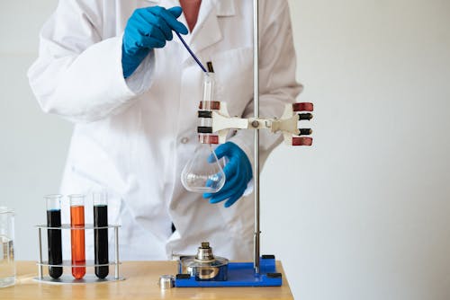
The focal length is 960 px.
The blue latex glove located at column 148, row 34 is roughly 0.08 m across.
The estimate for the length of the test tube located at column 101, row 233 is 0.15 m.
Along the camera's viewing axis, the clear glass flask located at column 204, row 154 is 1.81 m out.
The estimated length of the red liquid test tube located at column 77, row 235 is 0.15 m.
